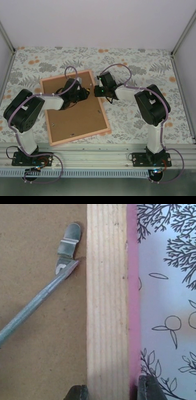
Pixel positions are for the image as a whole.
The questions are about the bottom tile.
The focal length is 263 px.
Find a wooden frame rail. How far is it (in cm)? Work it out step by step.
Position in the image: (106, 280)
Opposite edges: (87, 305), (127, 304)
Apparent size = sqrt((127 - 87)^2 + (305 - 304)^2) = 40 px
Physical size ≈ 1.4 cm
Distance from the camera = focal length * physical size / apparent size = 263 * 1.4 / 40 = 9.2 cm
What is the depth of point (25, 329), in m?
0.113
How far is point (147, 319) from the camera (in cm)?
10.5
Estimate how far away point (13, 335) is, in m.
0.115
